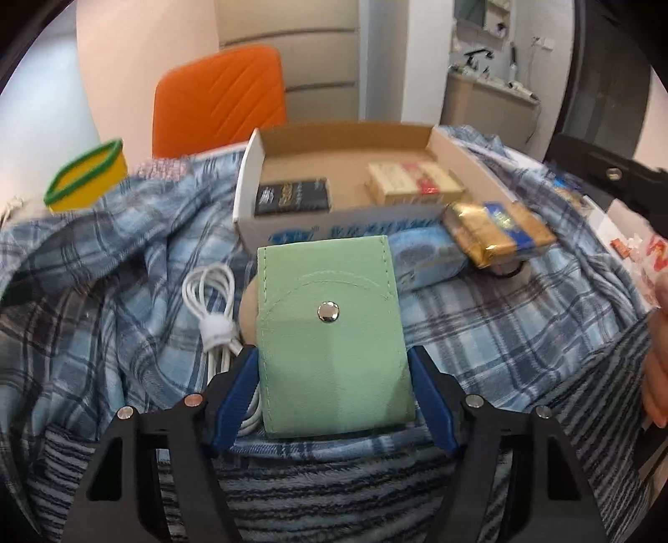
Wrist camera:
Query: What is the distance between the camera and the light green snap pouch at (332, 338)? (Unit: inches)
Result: Approximately 4.4 in.
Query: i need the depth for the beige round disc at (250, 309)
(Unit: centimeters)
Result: The camera is 14.8 cm from the beige round disc at (250, 309).
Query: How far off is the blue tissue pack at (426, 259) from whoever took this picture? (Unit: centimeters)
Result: I'd estimate 16.3 cm.
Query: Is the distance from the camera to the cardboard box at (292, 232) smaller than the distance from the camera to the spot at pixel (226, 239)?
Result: Yes.
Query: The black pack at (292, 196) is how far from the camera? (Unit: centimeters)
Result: The black pack at (292, 196) sits about 20.7 cm away.
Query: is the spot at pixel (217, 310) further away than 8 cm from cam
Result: Yes.
